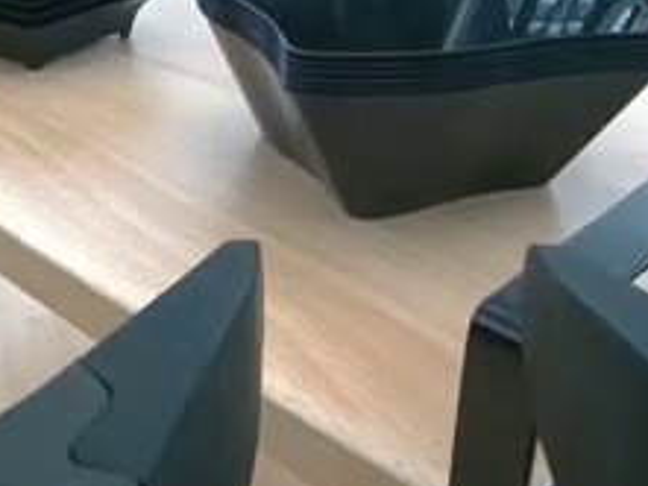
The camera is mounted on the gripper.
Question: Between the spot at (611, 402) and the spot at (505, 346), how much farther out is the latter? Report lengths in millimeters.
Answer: about 38 millimeters

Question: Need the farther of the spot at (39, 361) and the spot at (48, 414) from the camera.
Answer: the spot at (39, 361)

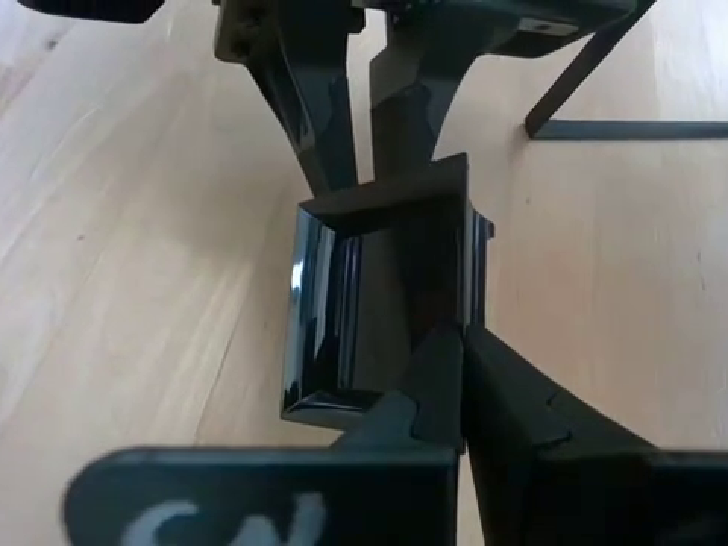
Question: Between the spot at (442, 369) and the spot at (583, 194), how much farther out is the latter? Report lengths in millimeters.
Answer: about 160 millimeters

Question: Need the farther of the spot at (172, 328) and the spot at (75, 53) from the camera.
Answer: the spot at (75, 53)

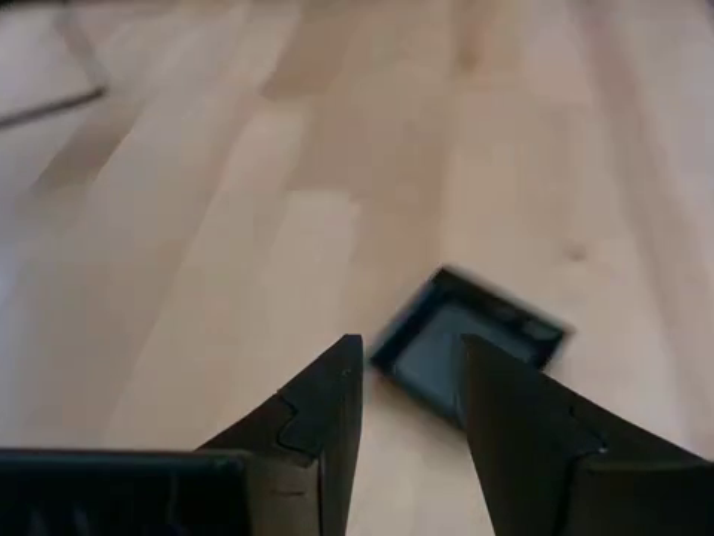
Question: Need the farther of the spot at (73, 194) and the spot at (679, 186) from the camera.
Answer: the spot at (73, 194)

